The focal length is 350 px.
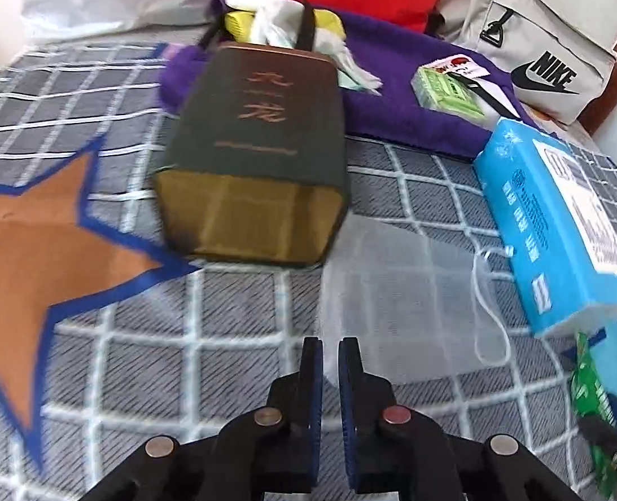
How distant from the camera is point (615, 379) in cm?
17.6

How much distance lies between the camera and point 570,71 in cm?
35.7

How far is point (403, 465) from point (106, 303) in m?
0.142

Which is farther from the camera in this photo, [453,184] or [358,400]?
[453,184]

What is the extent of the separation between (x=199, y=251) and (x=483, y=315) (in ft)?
0.536

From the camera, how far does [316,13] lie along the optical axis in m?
0.293

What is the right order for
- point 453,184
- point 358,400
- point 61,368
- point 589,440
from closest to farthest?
point 358,400 → point 61,368 → point 589,440 → point 453,184

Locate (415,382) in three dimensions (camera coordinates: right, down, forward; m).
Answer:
(0.051, 0.064, 0.154)

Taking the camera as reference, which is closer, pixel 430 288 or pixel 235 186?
pixel 235 186

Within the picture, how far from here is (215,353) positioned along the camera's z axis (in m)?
0.143

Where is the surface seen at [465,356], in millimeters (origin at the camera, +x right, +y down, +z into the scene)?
(84, 57, 168)

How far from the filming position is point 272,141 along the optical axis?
134 mm

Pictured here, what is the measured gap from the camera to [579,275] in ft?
0.495

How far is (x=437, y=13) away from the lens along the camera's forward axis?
1.167 ft

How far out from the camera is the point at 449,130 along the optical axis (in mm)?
239

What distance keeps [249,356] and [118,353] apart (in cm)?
6.0

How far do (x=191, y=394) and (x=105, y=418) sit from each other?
0.040 meters
